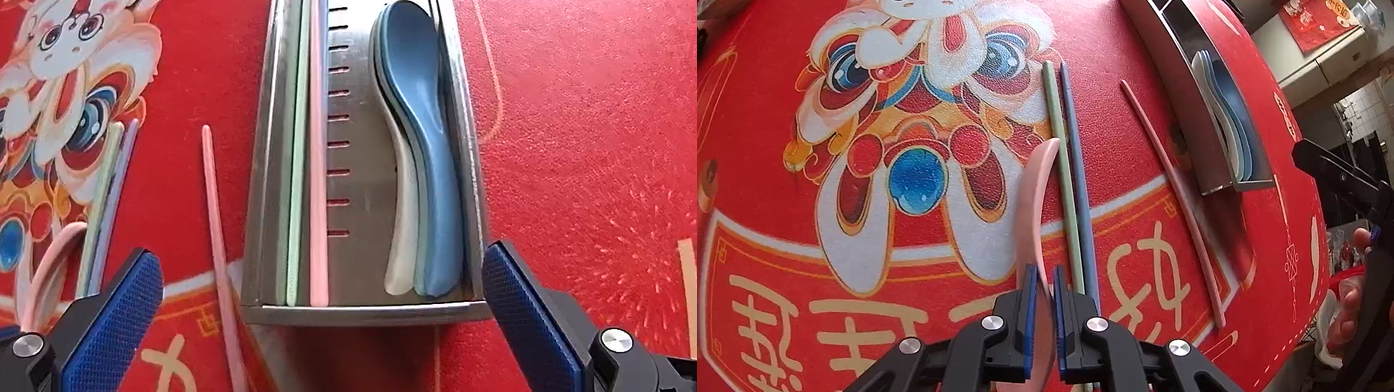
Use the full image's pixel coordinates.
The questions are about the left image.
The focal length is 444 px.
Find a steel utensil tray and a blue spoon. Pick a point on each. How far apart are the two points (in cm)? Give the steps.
Steel utensil tray: pixel (283, 63), depth: about 22.5 cm
Blue spoon: pixel (423, 121), depth: about 19.7 cm
Gap in the image plane: about 7.2 cm
Depth gap = 22.5 - 19.7 = 2.8 cm
Straight-line distance = sqrt(gap in the image plane^2 + depth gap^2) = sqrt(7.2^2 + 2.8^2) = 7.7 cm
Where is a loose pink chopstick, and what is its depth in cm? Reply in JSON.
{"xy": [225, 298], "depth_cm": 20.3}
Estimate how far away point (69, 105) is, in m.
0.298
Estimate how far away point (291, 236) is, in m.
0.207
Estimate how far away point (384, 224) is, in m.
0.207
